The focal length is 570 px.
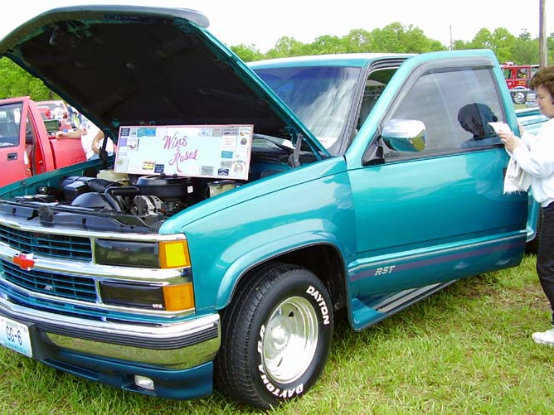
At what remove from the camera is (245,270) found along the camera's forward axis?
268 cm

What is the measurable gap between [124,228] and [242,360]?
0.85 meters

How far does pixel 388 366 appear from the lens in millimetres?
3399

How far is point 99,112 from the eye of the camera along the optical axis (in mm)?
4303

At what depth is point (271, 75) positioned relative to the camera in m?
4.09

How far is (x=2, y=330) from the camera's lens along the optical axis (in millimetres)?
2951

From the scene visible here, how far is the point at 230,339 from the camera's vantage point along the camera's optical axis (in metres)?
2.75

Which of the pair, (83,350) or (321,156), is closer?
(83,350)

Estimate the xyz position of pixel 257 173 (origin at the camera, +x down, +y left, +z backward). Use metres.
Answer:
(-0.21, 0.12, -3.59)

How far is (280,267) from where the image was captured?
9.86 feet

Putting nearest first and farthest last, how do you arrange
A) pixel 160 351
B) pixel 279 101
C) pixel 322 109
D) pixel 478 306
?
1. pixel 160 351
2. pixel 279 101
3. pixel 322 109
4. pixel 478 306

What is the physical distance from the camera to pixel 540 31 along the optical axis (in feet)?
73.1

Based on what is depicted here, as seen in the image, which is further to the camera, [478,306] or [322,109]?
[478,306]

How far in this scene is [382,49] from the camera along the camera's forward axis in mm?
74791

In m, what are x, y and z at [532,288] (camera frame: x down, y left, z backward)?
(0.67, -2.12, -4.73)

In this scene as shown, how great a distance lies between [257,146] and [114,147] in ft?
4.48

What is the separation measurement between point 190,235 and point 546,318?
289 cm

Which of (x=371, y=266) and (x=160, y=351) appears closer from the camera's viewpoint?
(x=160, y=351)

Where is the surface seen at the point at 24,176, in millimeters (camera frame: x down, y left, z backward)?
(-398, 3187, -7149)

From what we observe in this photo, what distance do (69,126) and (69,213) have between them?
861 cm

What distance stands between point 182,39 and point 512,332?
2882 mm

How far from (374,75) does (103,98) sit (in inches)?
77.5

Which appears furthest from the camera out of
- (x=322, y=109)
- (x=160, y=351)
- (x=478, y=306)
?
(x=478, y=306)
